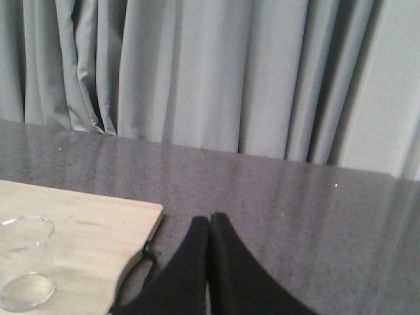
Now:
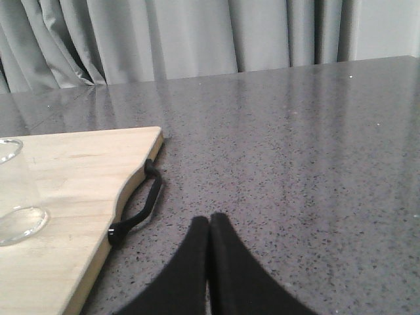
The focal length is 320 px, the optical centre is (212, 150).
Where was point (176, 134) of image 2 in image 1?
[174, 212]
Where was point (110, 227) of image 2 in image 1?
[109, 311]
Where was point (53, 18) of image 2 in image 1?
[86, 72]
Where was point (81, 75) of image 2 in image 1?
[96, 123]
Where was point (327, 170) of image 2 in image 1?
[301, 288]
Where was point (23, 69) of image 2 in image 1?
[44, 106]
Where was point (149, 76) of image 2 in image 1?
[157, 137]
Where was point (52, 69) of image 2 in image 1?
[70, 111]
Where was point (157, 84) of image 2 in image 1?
[163, 148]
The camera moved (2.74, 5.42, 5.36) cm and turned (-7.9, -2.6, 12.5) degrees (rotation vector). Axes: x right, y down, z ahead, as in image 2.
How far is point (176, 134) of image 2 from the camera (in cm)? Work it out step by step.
Same point in image 1: (174, 212)
Lens distortion: small
With the camera's turn undone = (174, 212) rotated by (7.9, 2.6, -12.5) degrees = (198, 172)
Shift in y = 172 - 134 = 38 px
Pixels from centre = 172 - 150 = 22 px
Depth = (focal length · move down - pixels from centre · move ahead) / shift = (320 · 5.42 - 22 · 5.36) / 38 = (1734.4 - 117.92) / 38 = 1616.48 / 38 = 42.5 cm
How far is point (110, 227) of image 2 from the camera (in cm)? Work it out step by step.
Same point in image 1: (109, 311)
Lens distortion: small
With the camera's turn undone = (109, 311) rotated by (7.9, 2.6, -12.5) degrees = (160, 273)
Shift in x = 160 - 110 = 50 px
Pixels from centre = 160 - 212 = -52 px
Depth = (focal length · move right - pixels from centre · move ahead) / shift = (320 · 2.74 - (-52) · 5.36) / 50 = (876.8 - (-278.72)) / 50 = 1155.52 / 50 = 23.1 cm
